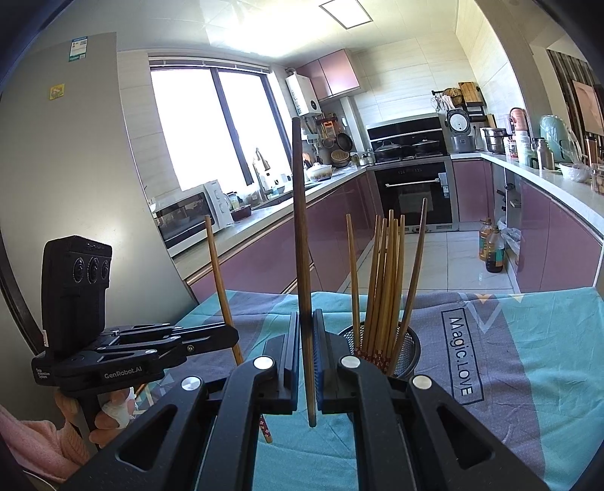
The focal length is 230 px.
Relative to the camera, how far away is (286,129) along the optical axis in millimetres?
2142

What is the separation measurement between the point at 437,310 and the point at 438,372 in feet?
0.372

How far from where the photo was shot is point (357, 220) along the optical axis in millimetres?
1942

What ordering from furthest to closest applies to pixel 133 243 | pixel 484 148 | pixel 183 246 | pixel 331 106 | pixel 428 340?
pixel 331 106 → pixel 484 148 → pixel 183 246 → pixel 133 243 → pixel 428 340

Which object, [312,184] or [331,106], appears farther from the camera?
[331,106]

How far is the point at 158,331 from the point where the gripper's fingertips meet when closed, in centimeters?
12.5

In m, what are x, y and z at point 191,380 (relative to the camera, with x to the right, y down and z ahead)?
(-0.038, 0.040, 0.064)

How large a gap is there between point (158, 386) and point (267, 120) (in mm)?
2369

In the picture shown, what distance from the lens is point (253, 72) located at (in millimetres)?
1700

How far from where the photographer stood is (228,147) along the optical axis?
1.609m

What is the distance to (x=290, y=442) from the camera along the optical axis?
0.201 m

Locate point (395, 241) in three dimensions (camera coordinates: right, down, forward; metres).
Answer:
(0.090, -0.019, 0.215)

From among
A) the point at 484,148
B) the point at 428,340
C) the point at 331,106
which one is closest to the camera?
the point at 428,340

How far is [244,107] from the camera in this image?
5.708 feet

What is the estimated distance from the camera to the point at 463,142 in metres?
1.559

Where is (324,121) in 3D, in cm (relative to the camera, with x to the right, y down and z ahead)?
(24.5, -167.0, 239.0)

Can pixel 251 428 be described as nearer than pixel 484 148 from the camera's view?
Yes

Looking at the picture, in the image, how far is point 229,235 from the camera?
2.938 ft

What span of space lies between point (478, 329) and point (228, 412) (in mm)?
331

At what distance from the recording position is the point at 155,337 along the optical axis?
0.155 m

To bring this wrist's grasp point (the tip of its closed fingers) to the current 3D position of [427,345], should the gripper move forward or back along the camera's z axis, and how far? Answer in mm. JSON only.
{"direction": "forward", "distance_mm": 135}

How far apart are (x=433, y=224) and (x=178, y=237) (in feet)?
7.174

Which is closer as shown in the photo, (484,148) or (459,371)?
(459,371)

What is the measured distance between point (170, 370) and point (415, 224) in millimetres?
2353

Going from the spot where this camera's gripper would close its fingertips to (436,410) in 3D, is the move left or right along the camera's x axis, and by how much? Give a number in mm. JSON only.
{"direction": "right", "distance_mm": 38}

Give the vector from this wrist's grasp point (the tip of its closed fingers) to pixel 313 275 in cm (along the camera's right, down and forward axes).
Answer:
(5.6, 4.4, 118.8)

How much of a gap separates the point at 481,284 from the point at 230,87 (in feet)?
8.356
